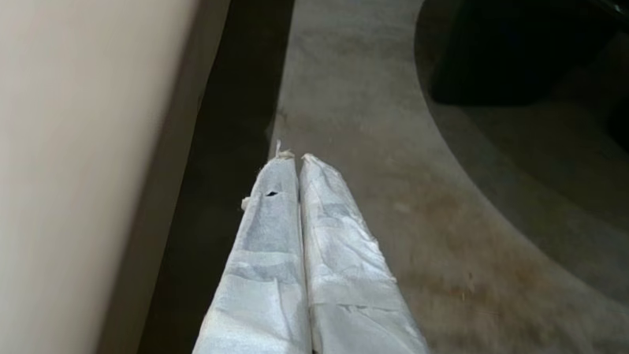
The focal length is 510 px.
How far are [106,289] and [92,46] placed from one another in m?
0.199

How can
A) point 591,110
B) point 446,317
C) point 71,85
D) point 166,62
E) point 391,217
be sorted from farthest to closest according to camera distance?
point 591,110 → point 391,217 → point 446,317 → point 166,62 → point 71,85

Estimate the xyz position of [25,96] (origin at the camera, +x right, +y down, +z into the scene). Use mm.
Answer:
(-201, -56, 334)

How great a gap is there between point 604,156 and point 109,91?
1002 millimetres

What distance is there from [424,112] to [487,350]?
459 millimetres

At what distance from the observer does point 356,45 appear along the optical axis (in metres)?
1.106

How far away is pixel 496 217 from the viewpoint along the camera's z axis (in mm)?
929

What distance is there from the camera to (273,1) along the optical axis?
1.129 meters

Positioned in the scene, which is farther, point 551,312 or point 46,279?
point 551,312

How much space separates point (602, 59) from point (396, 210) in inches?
26.70

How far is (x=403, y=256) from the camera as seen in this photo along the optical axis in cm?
84.5

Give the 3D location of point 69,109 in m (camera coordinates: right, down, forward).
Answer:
(-0.171, -0.047, 0.339)

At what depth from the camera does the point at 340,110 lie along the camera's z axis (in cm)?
99.3

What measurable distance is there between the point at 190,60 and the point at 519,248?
678mm

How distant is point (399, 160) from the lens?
0.956 metres

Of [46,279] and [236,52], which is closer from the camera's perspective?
[46,279]

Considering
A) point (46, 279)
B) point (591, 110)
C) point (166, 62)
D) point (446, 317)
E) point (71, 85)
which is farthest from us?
point (591, 110)

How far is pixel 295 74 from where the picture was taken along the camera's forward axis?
1021 millimetres

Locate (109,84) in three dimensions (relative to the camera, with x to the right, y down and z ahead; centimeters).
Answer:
(-15.1, -6.8, 36.2)

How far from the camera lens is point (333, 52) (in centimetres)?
107.9

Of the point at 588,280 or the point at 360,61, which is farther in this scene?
the point at 360,61

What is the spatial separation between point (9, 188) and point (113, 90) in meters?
0.105

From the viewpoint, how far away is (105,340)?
0.923ft
